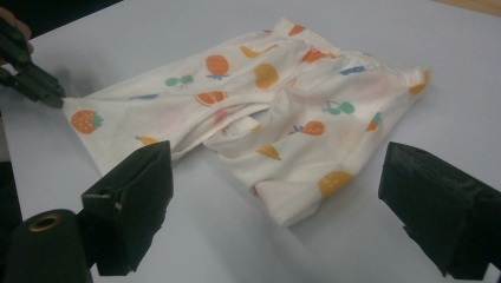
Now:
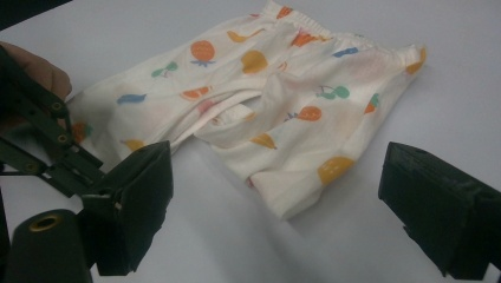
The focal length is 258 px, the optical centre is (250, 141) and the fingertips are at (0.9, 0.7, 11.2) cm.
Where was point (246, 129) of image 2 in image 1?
[252, 140]
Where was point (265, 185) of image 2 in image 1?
[268, 194]
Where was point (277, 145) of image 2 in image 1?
[281, 157]
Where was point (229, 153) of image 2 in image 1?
[236, 163]
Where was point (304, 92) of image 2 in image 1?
[311, 106]
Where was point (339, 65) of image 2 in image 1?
[346, 82]
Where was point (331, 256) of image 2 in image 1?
[330, 261]
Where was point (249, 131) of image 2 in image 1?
[256, 142]
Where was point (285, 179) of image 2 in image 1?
[287, 189]
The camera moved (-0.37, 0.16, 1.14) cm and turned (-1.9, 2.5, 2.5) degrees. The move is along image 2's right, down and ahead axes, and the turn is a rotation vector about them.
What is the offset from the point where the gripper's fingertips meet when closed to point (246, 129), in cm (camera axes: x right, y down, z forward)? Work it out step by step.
Match in image 1: (252, 140)
Lens distortion: small
Without the rotation = (252, 140) rotated by (1.9, -2.5, -2.5) degrees = (241, 132)
Parallax in x = 241 - 246 = -5 px, too small to triangulate
Estimated depth ≈ 20.0 cm
Right of the camera = (x - centre x) * depth / focal length = (246 - 250) * 20.0 / 258 = -0.3 cm
Down from the camera = (y - centre y) * depth / focal length = (129 - 141) * 20.0 / 258 = -0.9 cm
Offset = (right, down, depth) - fingertips = (-0.3, -0.9, 20.0) - (0.9, 0.7, 11.2) = (-1.2, -1.6, 8.8) cm
Between the fingers? no
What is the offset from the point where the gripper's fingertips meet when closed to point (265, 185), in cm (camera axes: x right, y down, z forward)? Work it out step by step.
Match in image 1: (268, 194)
Lens distortion: small
Without the rotation = (268, 194) rotated by (1.9, -2.5, -2.5) degrees = (259, 184)
Parallax in x = 259 - 265 = -6 px, too small to triangulate
Estimated depth ≈ 17.3 cm
Right of the camera = (x - centre x) * depth / focal length = (265 - 250) * 17.3 / 258 = 1.0 cm
Down from the camera = (y - centre y) * depth / focal length = (185 - 141) * 17.3 / 258 = 3.0 cm
Offset = (right, down, depth) - fingertips = (1.0, 3.0, 17.3) - (0.9, 0.7, 11.2) = (0.1, 2.3, 6.1) cm
Between the fingers? no
